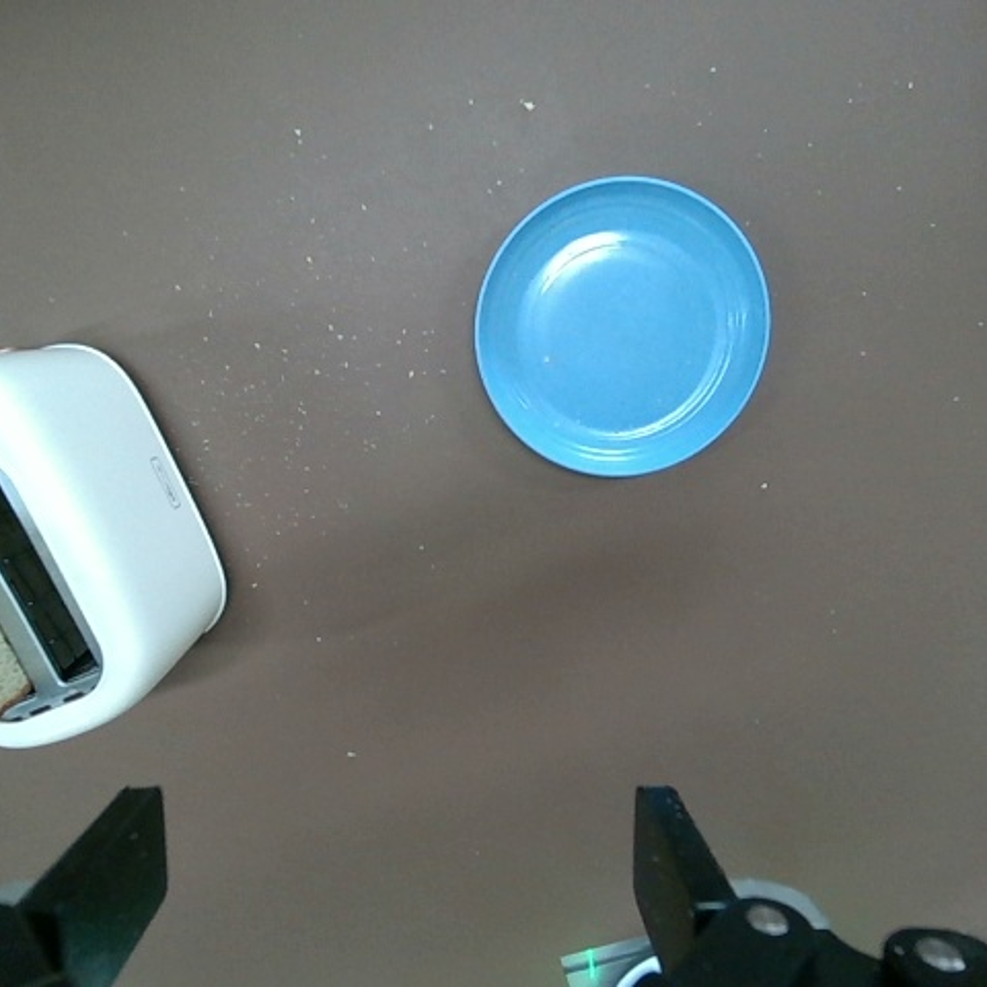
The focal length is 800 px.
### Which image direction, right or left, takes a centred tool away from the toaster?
right

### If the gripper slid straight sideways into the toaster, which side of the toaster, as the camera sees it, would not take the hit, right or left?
left

